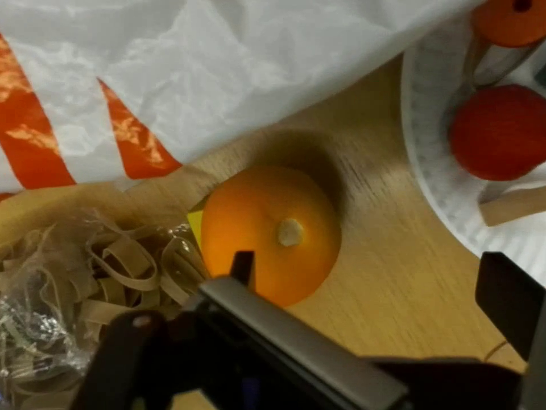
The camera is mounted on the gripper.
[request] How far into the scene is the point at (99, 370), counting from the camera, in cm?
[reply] Looks like 8.5 centimeters.
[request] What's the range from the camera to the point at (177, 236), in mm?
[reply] I'd say 277 millimeters.
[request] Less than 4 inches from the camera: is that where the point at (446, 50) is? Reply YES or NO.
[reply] NO
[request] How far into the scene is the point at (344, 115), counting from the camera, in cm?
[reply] The depth is 22.9 centimeters.
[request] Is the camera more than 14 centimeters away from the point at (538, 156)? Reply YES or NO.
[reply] YES
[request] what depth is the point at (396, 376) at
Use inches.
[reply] 3.3 inches or so.
